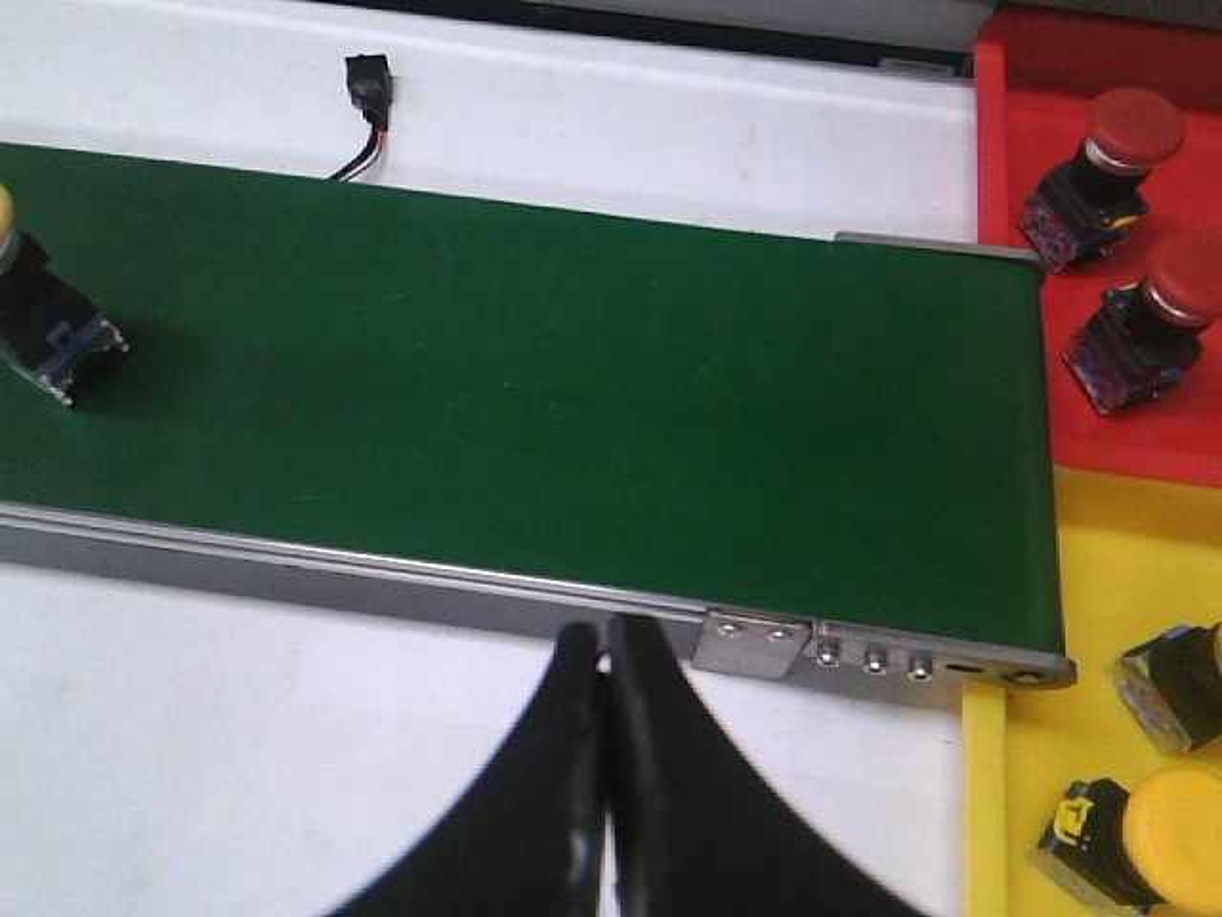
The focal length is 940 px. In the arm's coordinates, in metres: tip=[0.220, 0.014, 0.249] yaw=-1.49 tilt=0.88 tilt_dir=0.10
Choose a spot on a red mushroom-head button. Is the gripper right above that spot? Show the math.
Red mushroom-head button: at (1138, 128)
Going straight down, the gripper lands at: (639, 851)
Error right in the image ≈ 0.201 m
Error up in the image ≈ 0.256 m
Image right, in the arm's axes = (cos(yaw), sin(yaw)) = (cos(-1.49), sin(-1.49)) = (0.081, -0.997)
Image up, in the arm's axes = (-sin(yaw), cos(yaw)) = (0.997, 0.081)
Move = error right · image right + error up · image up = 0.201 · (0.081, -0.997) + 0.256 · (0.997, 0.081) = (0.272, -0.180) m
Target = tip + move = (0.220, 0.014) + (0.272, -0.180) = (0.492, -0.166) m
Length of the move = √(0.272² + (-0.180)²) = 0.326 m
Lined up (within 0.02 m)? 0.326 ≥ 0.02, so no
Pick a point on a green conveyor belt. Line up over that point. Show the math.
Green conveyor belt: at (728, 419)
Going straight down, the gripper lands at: (639, 851)
Error right in the image ≈ 0.034 m
Error up in the image ≈ 0.135 m
Image right, in the arm's axes = (cos(yaw), sin(yaw)) = (cos(-1.49), sin(-1.49)) = (0.081, -0.997)
Image up, in the arm's axes = (-sin(yaw), cos(yaw)) = (0.997, 0.081)
Move = error right · image right + error up · image up = 0.034 · (0.081, -0.997) + 0.135 · (0.997, 0.081) = (0.137, -0.023) m
Target = tip + move = (0.220, 0.014) + (0.137, -0.023) = (0.357, -0.009) m
Length of the move = √(0.137² + (-0.023)²) = 0.139 m
Lined up before moving (within 0.02 m)? 0.139 ≥ 0.02, so no
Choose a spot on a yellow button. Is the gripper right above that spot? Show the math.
Yellow button: at (1173, 812)
Going straight down, the gripper lands at: (639, 851)
Error right in the image ≈ 0.146 m
Error up in the image ≈ 0.007 m
Image right, in the arm's axes = (cos(yaw), sin(yaw)) = (cos(-1.49), sin(-1.49)) = (0.081, -0.997)
Image up, in the arm's axes = (-sin(yaw), cos(yaw)) = (0.997, 0.081)
Move = error right · image right + error up · image up = 0.146 · (0.081, -0.997) + 0.007 · (0.997, 0.081) = (0.019, -0.145) m
Target = tip + move = (0.220, 0.014) + (0.019, -0.145) = (0.239, -0.131) m
Length of the move = √(0.019² + (-0.145)²) = 0.146 m
Lined up (within 0.02 m)? 0.146 ≥ 0.02, so no
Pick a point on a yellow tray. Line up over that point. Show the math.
Yellow tray: at (1138, 539)
Going straight down, the gripper lands at: (639, 851)
Error right in the image ≈ 0.198 m
Error up in the image ≈ 0.117 m
Image right, in the arm's axes = (cos(yaw), sin(yaw)) = (cos(-1.49), sin(-1.49)) = (0.081, -0.997)
Image up, in the arm's axes = (-sin(yaw), cos(yaw)) = (0.997, 0.081)
Move = error right · image right + error up · image up = 0.198 · (0.081, -0.997) + 0.117 · (0.997, 0.081) = (0.133, -0.188) m
Target = tip + move = (0.220, 0.014) + (0.133, -0.188) = (0.353, -0.174) m
Length of the move = √(0.133² + (-0.188)²) = 0.230 m
Lined up before moving (within 0.02 m)? 0.230 ≥ 0.02, so no
